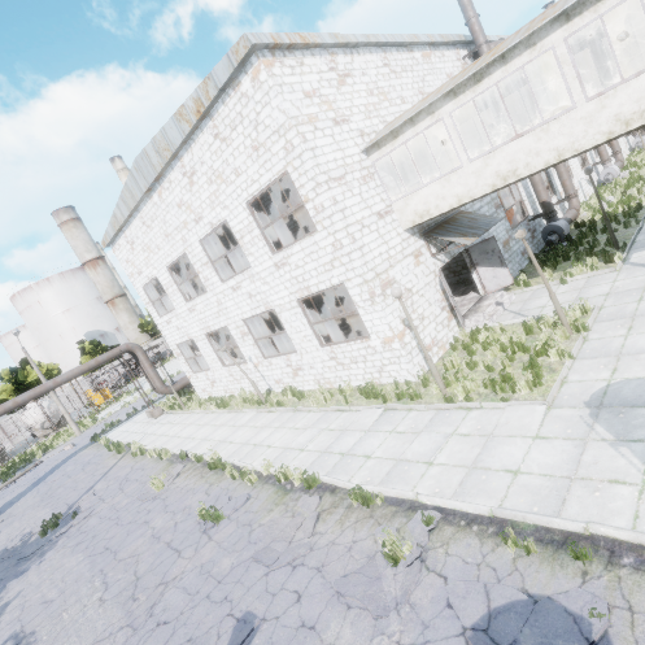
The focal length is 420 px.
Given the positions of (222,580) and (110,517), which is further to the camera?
(110,517)

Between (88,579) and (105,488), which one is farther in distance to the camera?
(105,488)

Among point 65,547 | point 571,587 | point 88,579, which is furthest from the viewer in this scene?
point 65,547

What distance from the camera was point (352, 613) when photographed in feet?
22.0

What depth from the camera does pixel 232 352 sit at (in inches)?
1167

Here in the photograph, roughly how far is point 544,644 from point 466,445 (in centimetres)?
437

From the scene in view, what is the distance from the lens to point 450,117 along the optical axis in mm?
11318

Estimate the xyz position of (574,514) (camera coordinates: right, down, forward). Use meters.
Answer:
(3.83, 2.90, 6.13)

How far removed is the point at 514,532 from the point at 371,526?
9.33 ft

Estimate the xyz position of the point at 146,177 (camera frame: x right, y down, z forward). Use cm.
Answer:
(-769, -645, 1870)

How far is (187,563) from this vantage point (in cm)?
1051

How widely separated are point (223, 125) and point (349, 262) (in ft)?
21.1

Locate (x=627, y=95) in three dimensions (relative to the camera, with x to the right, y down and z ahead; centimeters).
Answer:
(677, -506, 847)

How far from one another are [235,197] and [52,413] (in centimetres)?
4445

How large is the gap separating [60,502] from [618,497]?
23.5 metres

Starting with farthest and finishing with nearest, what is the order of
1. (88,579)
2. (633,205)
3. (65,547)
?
1. (633,205)
2. (65,547)
3. (88,579)

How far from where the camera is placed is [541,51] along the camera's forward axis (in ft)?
30.0

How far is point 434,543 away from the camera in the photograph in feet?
23.2

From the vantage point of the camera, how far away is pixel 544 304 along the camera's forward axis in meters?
14.0

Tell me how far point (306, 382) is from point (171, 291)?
1000 centimetres

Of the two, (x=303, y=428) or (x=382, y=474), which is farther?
(x=303, y=428)

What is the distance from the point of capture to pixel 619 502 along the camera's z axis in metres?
5.90

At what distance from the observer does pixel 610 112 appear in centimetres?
880
